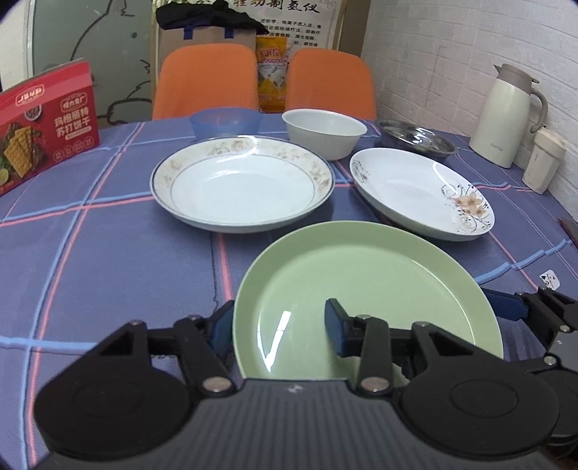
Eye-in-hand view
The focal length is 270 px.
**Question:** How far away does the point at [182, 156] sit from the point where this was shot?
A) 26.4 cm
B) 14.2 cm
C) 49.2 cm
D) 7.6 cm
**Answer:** A)

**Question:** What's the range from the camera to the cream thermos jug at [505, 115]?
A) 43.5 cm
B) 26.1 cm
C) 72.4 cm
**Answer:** A)

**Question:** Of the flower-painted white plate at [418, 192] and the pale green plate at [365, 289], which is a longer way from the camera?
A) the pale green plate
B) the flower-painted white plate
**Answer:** B)

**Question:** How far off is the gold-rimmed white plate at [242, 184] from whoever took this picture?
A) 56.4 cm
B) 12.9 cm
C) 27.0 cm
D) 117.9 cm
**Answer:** C)

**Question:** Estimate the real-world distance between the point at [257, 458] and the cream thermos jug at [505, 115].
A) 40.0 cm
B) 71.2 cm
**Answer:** B)

